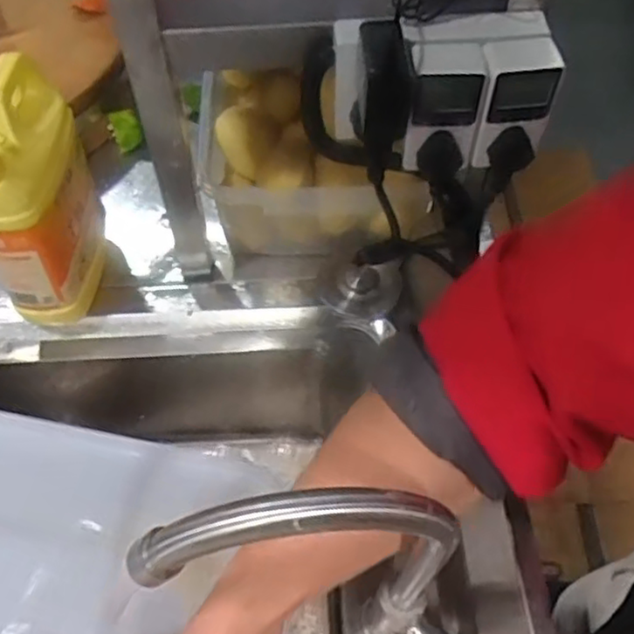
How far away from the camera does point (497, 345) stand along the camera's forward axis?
13.99 inches

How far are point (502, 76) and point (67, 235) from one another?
394mm

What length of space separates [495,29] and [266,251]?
0.357m

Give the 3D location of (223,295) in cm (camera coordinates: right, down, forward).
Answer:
(-9.7, -2.3, 72.3)

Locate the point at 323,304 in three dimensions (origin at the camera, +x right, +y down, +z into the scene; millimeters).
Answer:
(6, -14, 702)

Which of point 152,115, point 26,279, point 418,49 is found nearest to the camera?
point 418,49

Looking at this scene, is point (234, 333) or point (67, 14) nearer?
point (234, 333)

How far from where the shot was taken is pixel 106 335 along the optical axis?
2.286 feet

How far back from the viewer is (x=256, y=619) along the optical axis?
417 mm

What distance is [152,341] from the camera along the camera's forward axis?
2.279ft

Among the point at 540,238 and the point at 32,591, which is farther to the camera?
the point at 32,591

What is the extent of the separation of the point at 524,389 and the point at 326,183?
35.9cm

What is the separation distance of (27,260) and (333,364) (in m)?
0.301

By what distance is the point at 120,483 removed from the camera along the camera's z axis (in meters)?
0.563

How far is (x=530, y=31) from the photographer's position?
1.495 ft

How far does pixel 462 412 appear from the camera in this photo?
0.360m

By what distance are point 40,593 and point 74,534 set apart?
0.049 m

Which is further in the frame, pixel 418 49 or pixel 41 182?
pixel 41 182

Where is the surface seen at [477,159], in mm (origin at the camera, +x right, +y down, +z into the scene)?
(116, -115, 499)

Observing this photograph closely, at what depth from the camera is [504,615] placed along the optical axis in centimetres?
52.1

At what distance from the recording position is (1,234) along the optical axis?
1.838 feet

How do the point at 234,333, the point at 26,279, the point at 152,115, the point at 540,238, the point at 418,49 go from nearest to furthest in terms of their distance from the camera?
the point at 540,238 → the point at 418,49 → the point at 152,115 → the point at 26,279 → the point at 234,333

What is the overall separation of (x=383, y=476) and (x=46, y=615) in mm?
326
